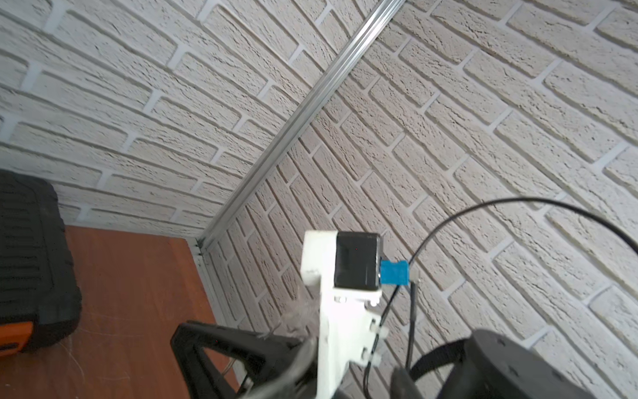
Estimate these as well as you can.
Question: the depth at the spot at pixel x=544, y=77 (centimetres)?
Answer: 43.7

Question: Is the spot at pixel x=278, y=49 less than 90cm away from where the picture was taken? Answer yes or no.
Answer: yes

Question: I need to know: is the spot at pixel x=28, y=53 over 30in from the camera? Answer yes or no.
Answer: no

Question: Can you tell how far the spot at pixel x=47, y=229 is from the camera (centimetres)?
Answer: 49.4

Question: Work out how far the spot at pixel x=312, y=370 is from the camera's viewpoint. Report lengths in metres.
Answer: 0.158

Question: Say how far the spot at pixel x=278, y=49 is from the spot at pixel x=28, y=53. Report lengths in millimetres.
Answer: 364

